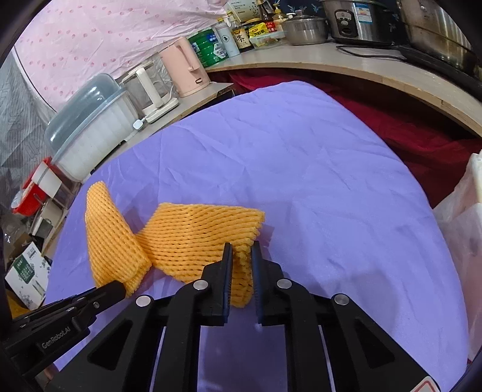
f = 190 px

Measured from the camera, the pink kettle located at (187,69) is 562 mm away.
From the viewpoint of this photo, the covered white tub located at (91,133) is 454 mm away.
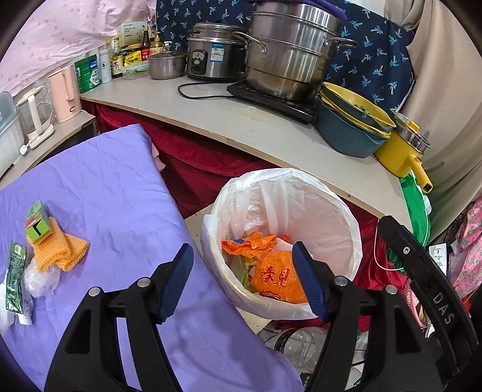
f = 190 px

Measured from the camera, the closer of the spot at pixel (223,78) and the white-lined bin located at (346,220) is the white-lined bin located at (346,220).
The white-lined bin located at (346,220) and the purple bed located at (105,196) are 441 mm apart.
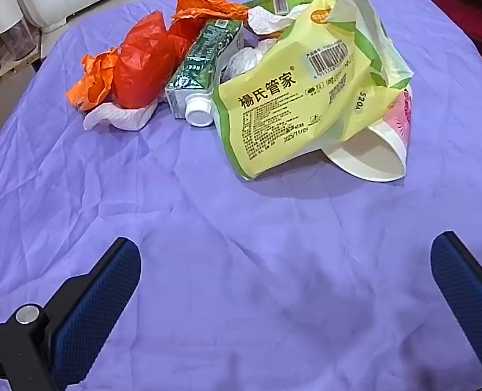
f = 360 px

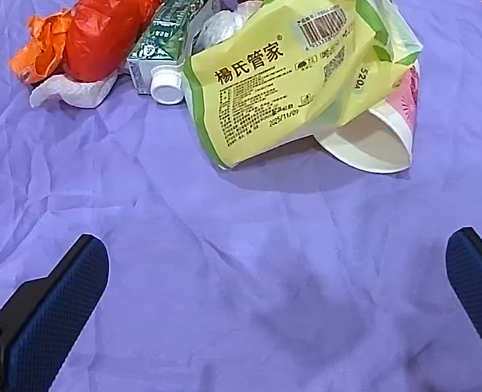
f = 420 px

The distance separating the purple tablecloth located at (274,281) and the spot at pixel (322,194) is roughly 69 mm.
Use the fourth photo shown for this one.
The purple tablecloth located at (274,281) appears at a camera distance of 247 mm.
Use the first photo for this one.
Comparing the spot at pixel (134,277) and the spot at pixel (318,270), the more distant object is the spot at pixel (134,277).
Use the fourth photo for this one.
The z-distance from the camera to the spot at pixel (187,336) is 235 mm.
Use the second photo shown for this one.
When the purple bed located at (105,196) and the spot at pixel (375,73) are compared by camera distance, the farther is the spot at pixel (375,73).
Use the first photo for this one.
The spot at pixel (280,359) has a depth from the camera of 86 mm.
